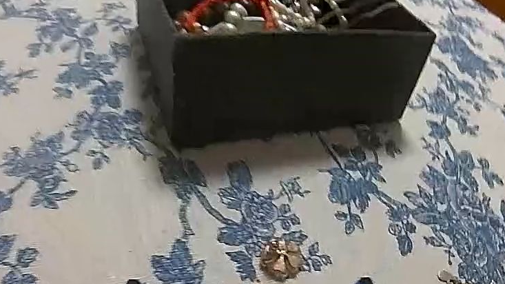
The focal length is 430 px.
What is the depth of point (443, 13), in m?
0.369
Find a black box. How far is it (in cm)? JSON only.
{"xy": [285, 78], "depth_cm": 17.6}
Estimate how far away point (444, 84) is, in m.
0.264
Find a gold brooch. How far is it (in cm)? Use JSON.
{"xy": [280, 258], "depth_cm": 15.6}
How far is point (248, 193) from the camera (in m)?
0.177
